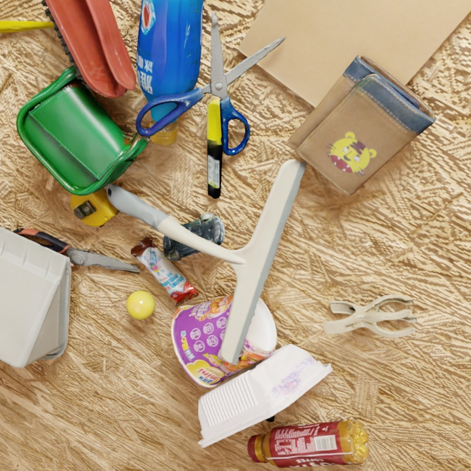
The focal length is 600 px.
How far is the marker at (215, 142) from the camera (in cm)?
66.5
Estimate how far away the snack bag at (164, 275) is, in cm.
79.2
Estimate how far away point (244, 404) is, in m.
0.88
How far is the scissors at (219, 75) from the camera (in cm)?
59.0
